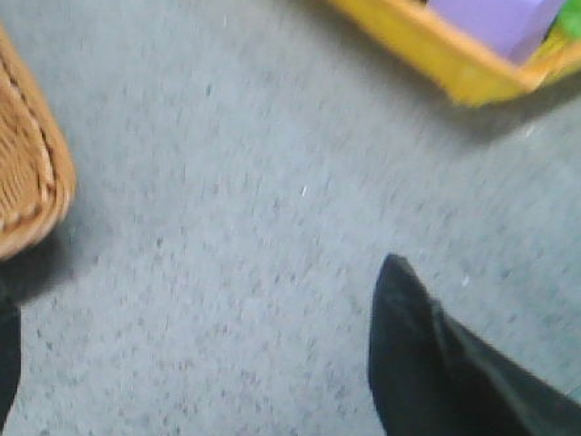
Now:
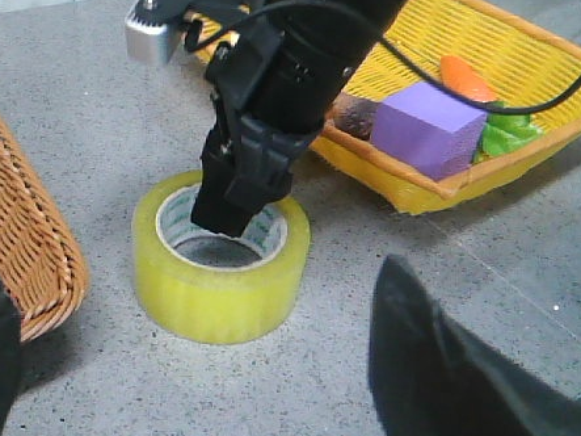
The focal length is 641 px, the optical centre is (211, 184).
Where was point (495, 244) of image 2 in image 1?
[567, 137]
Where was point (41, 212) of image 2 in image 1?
[16, 89]
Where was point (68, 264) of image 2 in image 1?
[50, 159]
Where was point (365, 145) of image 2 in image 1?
[421, 10]
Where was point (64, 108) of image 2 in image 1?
out of view
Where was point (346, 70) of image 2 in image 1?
moved
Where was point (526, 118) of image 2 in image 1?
out of view
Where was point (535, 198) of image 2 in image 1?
out of view
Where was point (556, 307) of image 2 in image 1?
out of view
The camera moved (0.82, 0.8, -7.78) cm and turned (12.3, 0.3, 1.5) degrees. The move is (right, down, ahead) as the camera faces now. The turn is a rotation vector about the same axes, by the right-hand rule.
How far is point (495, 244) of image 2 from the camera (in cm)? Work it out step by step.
Match in image 1: (567, 137)
Lens distortion: small
Without the rotation = (567, 137) rotated by (-12.3, -0.3, -1.5) degrees = (565, 266)
Shift in x = 565 - 495 = 70 px
Pixels from centre = 565 - 211 = 354 px
Depth = (focal length · move right - pixels from centre · move ahead) / shift = (641 · 0.82 - 354 · (-7.78)) / 70 = (525.62 - (-2754.12)) / 70 = 3279.74 / 70 = 46.9 cm
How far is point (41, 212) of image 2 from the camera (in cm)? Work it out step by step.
Match in image 1: (16, 89)
Lens distortion: small
Without the rotation = (16, 89) rotated by (-12.3, -0.3, -1.5) degrees = (13, 232)
Shift in x = 13 - 41 = -28 px
Pixels from centre = 13 - 211 = -198 px
Depth = (focal length · move right - pixels from centre · move ahead) / shift = (641 · 0.82 - (-198) · (-7.78)) / (-28) = (525.62 - 1540.44) / (-28) = -1014.82 / (-28) = 36.2 cm
